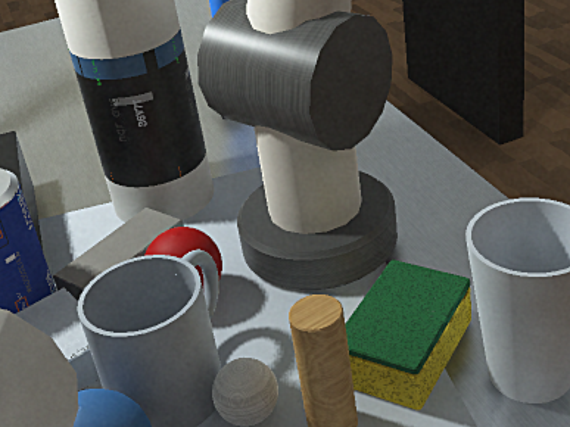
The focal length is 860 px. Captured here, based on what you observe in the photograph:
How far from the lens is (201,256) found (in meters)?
0.56

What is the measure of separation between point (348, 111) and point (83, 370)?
242 mm

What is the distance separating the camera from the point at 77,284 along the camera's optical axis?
0.63 m

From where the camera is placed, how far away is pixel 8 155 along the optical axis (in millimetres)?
737

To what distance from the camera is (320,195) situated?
1.995ft

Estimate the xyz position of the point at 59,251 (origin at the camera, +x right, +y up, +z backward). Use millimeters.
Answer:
(-184, -30, -716)

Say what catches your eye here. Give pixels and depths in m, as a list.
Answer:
- ball (245,392): 0.511 m
- mug (161,354): 0.500 m
- sponge (407,332): 0.528 m

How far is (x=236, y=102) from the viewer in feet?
1.90

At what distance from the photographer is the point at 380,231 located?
62.3 cm

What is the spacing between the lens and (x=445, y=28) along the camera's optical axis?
2.00 meters

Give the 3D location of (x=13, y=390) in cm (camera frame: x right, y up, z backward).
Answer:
(-10.5, -6.9, -34.7)

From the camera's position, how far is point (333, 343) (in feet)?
1.55
